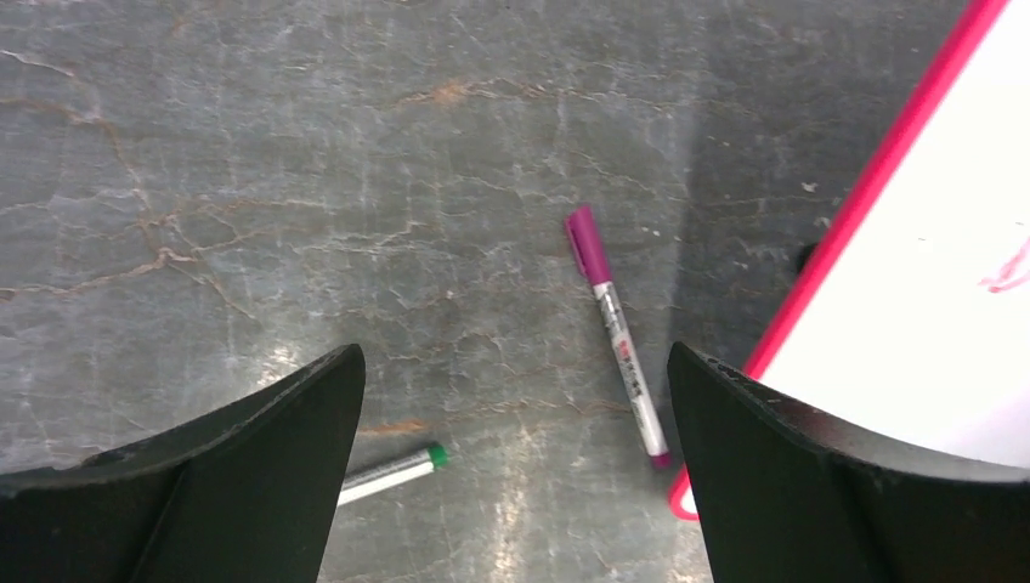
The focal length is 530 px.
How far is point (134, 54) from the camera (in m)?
0.23
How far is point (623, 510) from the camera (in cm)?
27.1
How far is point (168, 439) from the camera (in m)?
0.08
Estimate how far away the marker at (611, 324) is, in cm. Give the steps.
Physical size ≈ 14.1 cm
Opposite edges: (575, 212), (658, 468)
Size in pixels = sqrt((658 - 575)^2 + (468 - 212)^2) = 269 px
Distance = focal length * physical size / size in pixels = 530 * 14.1 / 269 = 27.8 cm
